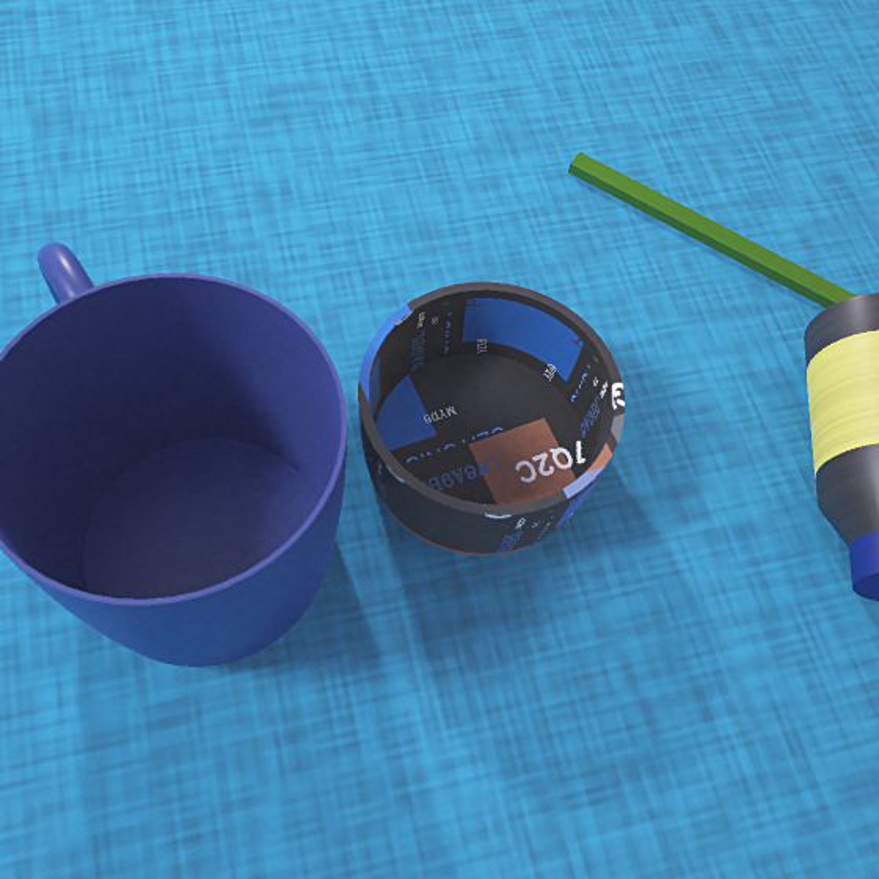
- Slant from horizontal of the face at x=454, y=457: 0 degrees
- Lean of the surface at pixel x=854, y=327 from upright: 47 degrees
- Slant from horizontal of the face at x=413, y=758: 0 degrees
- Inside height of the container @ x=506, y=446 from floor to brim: 35 millimeters
